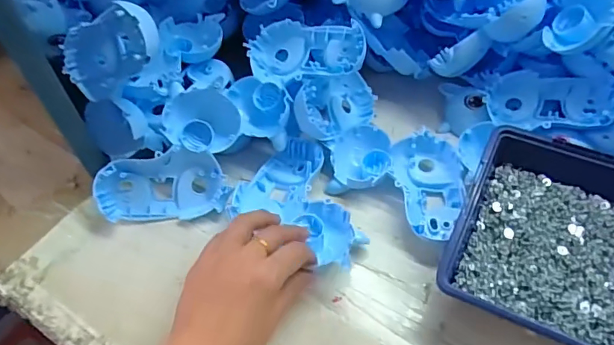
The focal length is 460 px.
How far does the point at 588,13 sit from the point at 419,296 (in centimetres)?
30.7

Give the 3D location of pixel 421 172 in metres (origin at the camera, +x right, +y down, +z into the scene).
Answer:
(0.117, 0.000, 0.473)

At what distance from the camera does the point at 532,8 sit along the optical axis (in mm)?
426

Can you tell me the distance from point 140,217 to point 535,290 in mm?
355

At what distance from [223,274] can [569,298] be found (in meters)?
0.260

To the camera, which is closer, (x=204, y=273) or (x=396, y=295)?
(x=204, y=273)

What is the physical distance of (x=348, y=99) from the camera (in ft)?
1.730

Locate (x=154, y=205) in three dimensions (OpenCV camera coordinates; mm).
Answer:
(-151, 33, 461)

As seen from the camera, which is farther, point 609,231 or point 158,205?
point 158,205

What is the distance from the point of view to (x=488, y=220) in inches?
15.37

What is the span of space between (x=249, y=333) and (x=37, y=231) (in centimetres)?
27.0

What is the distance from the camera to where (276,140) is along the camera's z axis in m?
0.465

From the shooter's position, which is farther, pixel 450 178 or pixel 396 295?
pixel 450 178

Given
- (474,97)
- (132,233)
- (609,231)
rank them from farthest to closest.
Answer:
1. (474,97)
2. (132,233)
3. (609,231)

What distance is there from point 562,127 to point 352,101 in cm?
21.5

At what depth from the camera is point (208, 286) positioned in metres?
0.329

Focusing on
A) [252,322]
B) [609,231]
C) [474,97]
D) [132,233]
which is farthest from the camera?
[474,97]

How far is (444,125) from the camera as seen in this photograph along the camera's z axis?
20.58 inches

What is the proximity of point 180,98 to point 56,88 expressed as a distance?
106mm

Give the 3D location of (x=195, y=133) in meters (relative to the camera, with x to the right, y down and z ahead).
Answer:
(-0.110, -0.039, 0.457)

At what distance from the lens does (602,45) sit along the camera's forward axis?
0.433 meters

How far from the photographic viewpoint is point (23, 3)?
44.1 centimetres

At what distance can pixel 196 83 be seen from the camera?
19.07 inches
